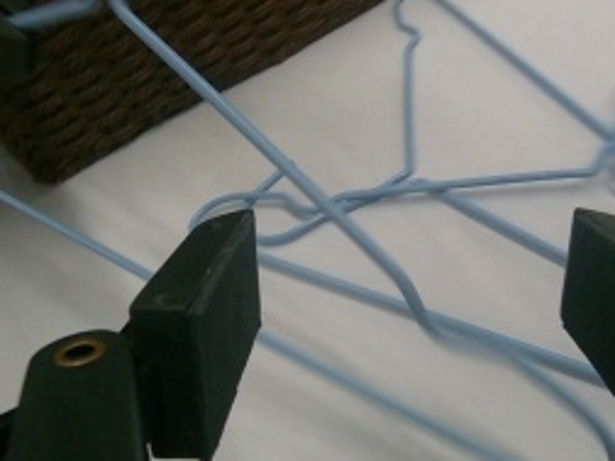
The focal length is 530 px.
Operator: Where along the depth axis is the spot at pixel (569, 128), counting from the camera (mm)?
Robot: 277 mm
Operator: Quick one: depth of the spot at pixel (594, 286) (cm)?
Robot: 8.9 cm
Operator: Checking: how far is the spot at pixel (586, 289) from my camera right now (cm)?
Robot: 9.1 cm
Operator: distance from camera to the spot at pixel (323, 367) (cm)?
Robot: 23.1 cm
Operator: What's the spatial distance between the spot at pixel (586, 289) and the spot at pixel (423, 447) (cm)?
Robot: 12.8 cm
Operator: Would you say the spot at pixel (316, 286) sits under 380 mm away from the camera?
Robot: yes
